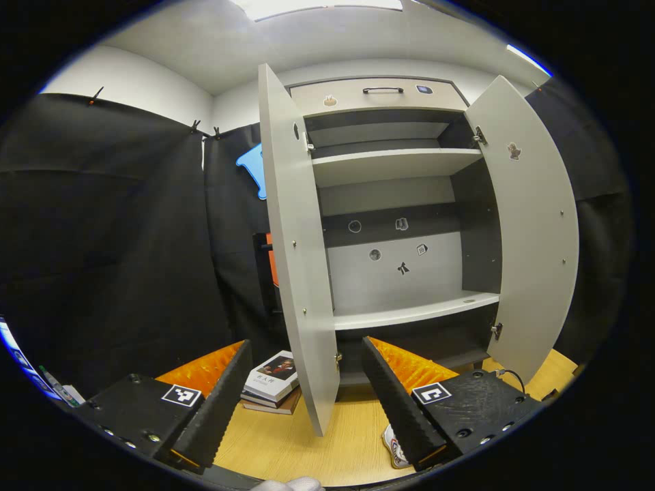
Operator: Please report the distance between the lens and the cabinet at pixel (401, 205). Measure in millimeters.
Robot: Somewhere near 739 mm.
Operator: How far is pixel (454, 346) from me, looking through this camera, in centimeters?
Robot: About 54.0 cm from the camera.
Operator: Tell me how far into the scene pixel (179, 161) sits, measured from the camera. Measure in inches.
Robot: I'd say 31.6 in.
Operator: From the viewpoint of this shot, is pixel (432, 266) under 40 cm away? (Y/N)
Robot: N
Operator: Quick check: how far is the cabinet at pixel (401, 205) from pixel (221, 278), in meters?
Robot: I'd say 0.902 m.
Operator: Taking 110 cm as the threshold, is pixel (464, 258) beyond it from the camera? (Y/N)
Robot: N
